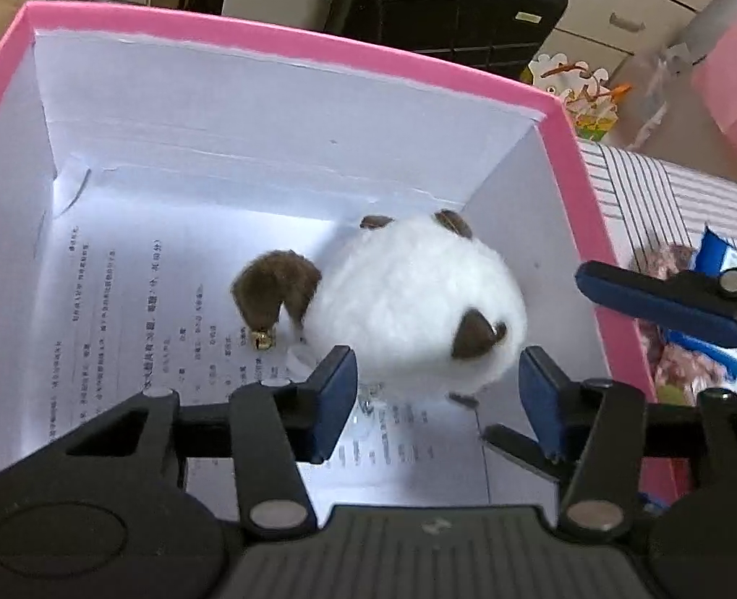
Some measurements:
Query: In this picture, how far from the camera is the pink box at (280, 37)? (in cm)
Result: I'd say 16.1cm.
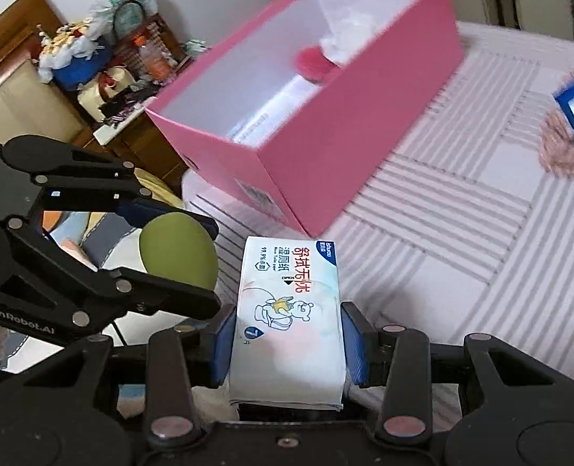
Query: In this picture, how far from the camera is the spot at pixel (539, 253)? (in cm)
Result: I'd say 23.7cm.
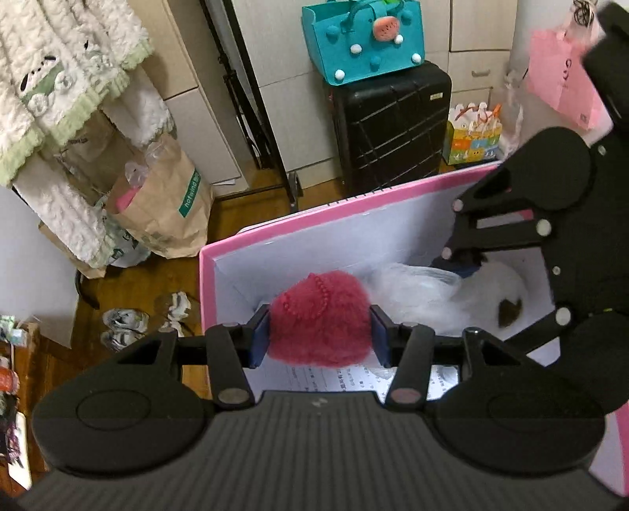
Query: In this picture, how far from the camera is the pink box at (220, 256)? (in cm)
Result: I'd say 17.1cm.
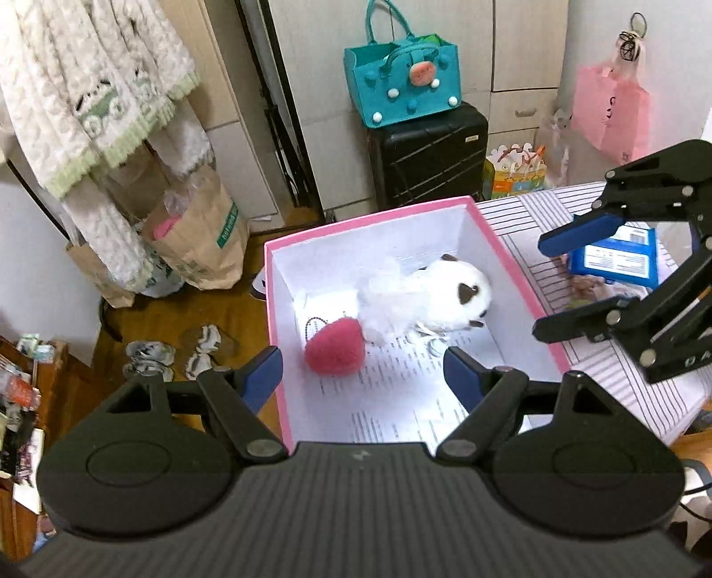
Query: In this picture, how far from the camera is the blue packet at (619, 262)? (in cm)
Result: I'd say 31.3cm.
